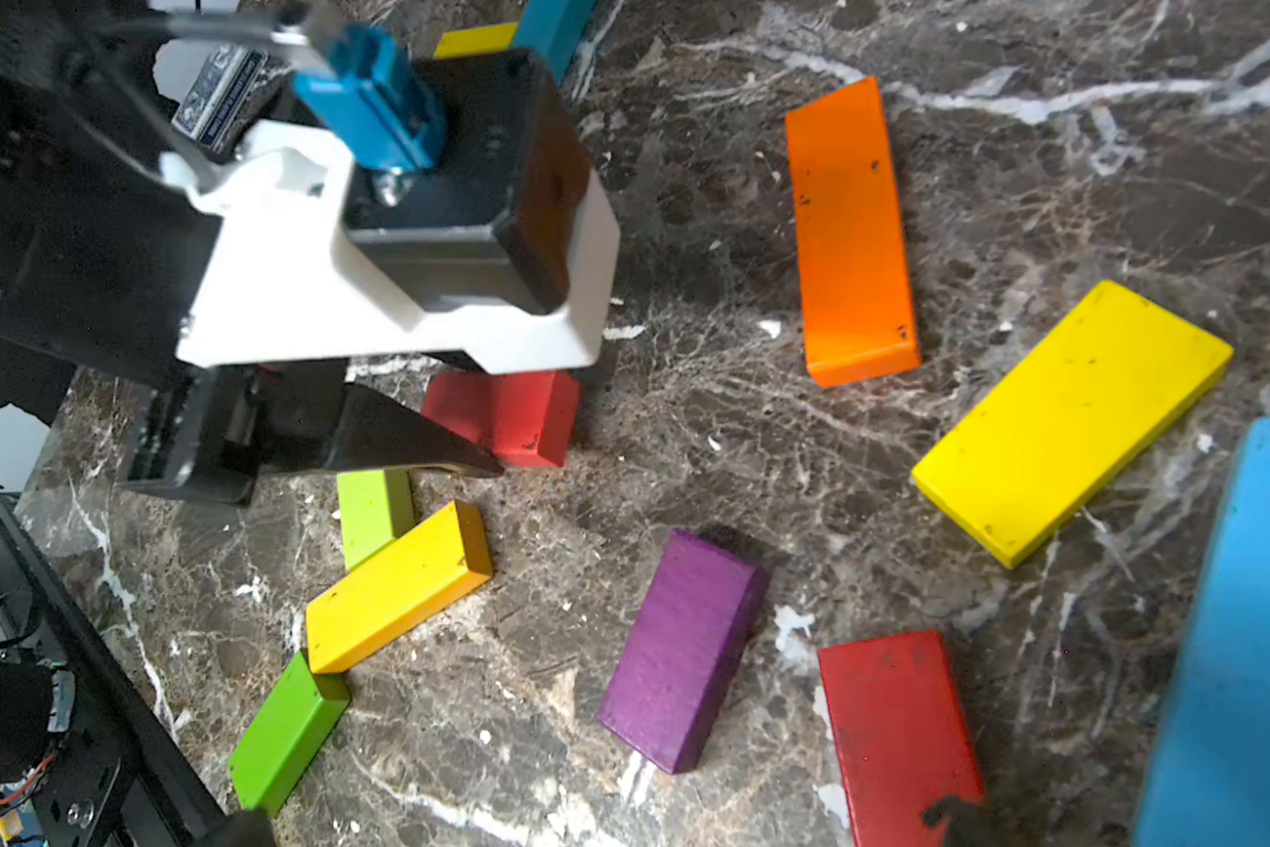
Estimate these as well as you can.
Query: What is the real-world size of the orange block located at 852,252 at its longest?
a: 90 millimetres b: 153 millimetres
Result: a: 90 millimetres
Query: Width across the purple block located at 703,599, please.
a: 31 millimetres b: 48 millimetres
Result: a: 31 millimetres
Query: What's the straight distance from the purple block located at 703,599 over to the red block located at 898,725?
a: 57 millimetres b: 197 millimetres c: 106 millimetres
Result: a: 57 millimetres
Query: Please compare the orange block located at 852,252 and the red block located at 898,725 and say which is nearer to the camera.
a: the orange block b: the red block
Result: b: the red block
